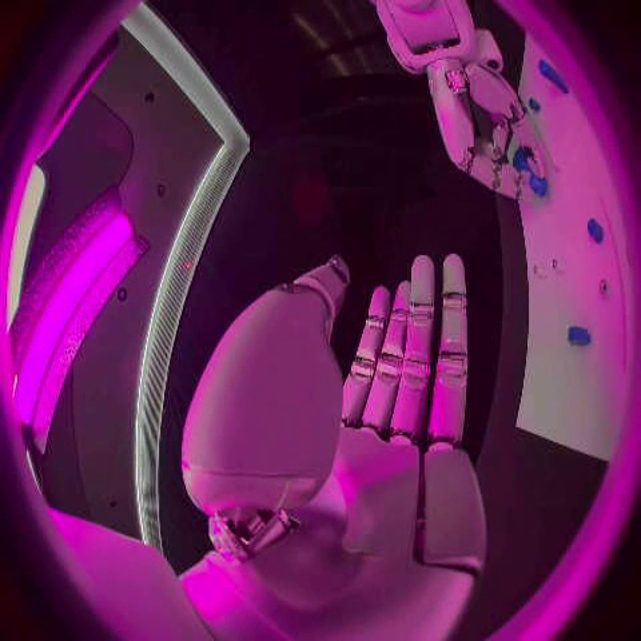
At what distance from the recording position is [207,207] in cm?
96.4

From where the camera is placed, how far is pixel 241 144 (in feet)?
3.55

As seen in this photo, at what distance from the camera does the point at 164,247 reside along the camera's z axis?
0.80 metres

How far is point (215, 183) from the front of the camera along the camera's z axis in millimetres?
986

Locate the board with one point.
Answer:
[566,295]

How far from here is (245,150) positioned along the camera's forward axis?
3.624ft

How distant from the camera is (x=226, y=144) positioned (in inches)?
39.48

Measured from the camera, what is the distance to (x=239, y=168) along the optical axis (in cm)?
108.0

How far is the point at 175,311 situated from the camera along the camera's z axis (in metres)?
0.86

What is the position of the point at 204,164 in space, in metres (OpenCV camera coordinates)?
(-0.820, -0.865, 0.920)
